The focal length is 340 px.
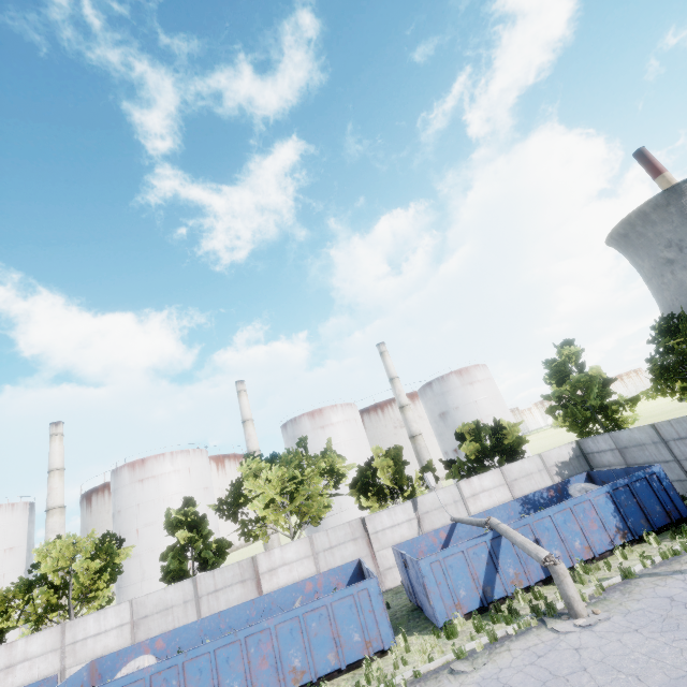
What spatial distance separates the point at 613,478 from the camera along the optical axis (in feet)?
57.2

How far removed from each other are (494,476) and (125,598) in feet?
153

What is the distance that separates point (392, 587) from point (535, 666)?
1089 centimetres

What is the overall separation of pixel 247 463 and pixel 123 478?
3477 cm

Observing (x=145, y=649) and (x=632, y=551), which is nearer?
(x=632, y=551)

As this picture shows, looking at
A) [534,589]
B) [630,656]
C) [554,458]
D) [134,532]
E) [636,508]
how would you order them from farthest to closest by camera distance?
1. [134,532]
2. [554,458]
3. [636,508]
4. [534,589]
5. [630,656]

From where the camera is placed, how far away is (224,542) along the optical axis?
2305 centimetres

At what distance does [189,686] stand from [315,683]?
13.0ft

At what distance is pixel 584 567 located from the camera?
41.1ft

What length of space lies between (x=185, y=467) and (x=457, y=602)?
4562 cm

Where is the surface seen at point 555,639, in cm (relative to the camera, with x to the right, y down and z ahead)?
(593, 827, 960)

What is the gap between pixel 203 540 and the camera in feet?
73.9

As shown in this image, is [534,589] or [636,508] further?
[636,508]

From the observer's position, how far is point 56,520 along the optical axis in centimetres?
4288

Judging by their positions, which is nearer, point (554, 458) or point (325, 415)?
point (554, 458)

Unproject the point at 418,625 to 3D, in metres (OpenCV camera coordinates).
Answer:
(2.86, 10.82, 13.19)

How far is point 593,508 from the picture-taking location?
46.3ft

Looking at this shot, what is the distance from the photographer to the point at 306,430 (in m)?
50.9

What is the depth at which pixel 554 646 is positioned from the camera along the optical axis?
30.5 feet

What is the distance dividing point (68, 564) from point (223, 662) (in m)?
15.1

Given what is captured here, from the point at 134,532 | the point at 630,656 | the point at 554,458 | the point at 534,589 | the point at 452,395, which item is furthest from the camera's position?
the point at 452,395

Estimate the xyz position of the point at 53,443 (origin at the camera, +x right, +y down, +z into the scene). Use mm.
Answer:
(-39228, 13559, 46406)

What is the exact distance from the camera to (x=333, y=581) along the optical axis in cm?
1593
